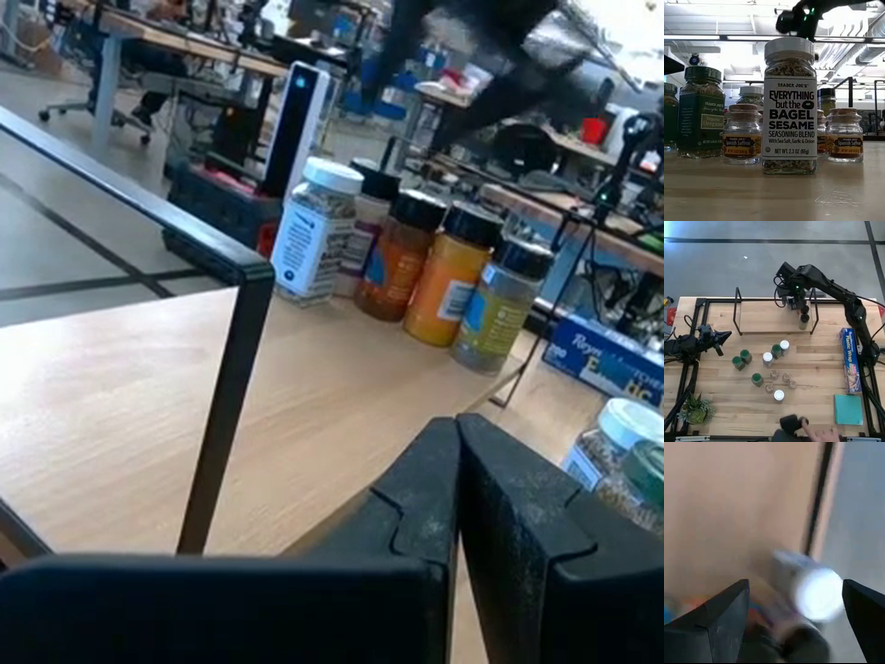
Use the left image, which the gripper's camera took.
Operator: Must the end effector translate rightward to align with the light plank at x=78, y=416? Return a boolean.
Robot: false
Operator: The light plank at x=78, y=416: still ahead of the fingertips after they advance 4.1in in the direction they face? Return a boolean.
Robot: true
